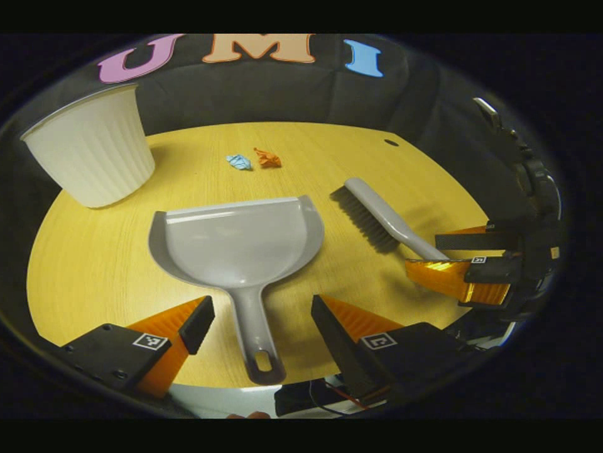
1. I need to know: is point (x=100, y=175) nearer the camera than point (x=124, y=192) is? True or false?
True.
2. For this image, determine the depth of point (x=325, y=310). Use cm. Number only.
11.6
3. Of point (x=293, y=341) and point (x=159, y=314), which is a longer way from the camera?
point (x=293, y=341)
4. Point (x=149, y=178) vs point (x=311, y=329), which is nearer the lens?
point (x=311, y=329)
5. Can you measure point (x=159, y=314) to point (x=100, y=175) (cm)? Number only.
22.4
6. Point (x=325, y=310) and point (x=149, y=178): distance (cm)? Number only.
30.8
